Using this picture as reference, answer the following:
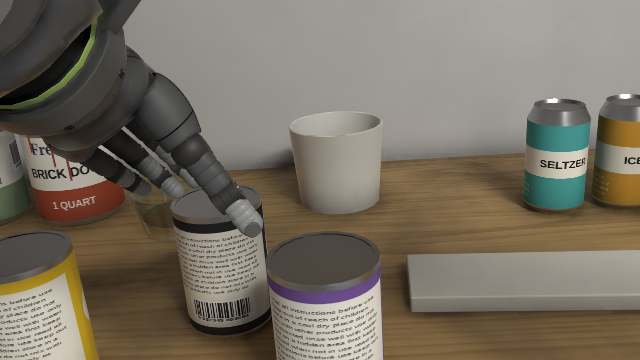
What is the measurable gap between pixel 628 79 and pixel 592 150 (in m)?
0.11

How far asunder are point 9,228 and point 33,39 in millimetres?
642

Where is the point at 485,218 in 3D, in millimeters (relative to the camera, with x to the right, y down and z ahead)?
(190, 44, 693)

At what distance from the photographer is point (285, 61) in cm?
86.0

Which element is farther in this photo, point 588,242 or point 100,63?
point 588,242

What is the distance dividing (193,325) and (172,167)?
187 mm

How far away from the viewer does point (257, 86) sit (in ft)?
2.86

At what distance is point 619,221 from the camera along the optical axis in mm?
662

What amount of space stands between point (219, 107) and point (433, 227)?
1.238 feet

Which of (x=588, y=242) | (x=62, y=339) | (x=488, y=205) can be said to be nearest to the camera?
(x=62, y=339)

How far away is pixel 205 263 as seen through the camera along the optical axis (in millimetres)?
482

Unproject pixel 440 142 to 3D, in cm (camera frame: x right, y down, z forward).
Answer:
(17.9, -5.6, 89.7)

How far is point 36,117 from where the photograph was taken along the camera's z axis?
0.22 meters

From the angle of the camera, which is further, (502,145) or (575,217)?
(502,145)

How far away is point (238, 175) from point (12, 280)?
1.650 ft

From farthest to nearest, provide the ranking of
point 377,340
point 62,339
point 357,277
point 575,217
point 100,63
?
point 575,217 → point 62,339 → point 377,340 → point 357,277 → point 100,63

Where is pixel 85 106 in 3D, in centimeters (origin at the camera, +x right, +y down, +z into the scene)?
(-9.0, -2.8, 23.1)

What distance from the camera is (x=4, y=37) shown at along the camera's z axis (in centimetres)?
18.8

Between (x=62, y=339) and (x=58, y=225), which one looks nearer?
(x=62, y=339)

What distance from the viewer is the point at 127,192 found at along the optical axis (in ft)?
2.81

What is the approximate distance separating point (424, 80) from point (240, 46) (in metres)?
0.27

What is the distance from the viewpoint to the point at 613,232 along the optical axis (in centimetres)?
63.9

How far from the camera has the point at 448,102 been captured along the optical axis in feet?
2.87
